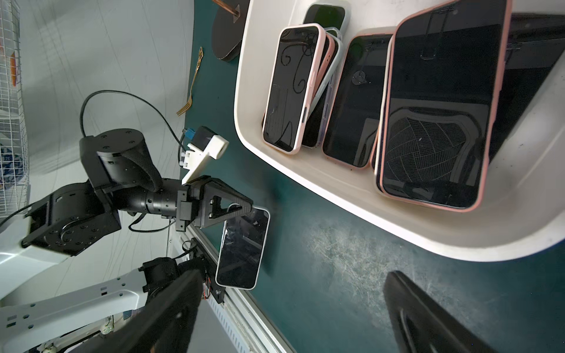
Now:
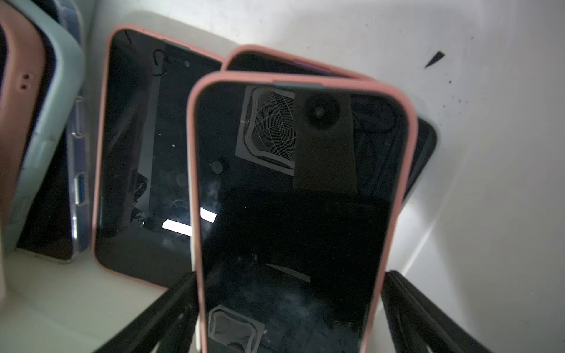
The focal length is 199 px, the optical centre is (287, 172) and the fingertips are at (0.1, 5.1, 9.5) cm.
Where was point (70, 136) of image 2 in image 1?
[329, 85]
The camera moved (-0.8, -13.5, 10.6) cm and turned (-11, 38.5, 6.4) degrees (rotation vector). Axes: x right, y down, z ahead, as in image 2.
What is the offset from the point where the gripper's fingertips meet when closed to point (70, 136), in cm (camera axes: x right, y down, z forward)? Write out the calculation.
Same point in image 1: (329, 85)
Lens distortion: small, but non-square pixels can throw off triangulation
Estimated depth ≈ 11.0 cm
Right of the camera ≈ -12.1 cm
Down from the camera ≈ -1.8 cm
From the fingertips = (right, down, depth) - fingertips = (-12.1, -1.8, 11.0) - (0.1, 5.1, 9.5) = (-12.2, -6.9, 1.5) cm
Between the fingers? no
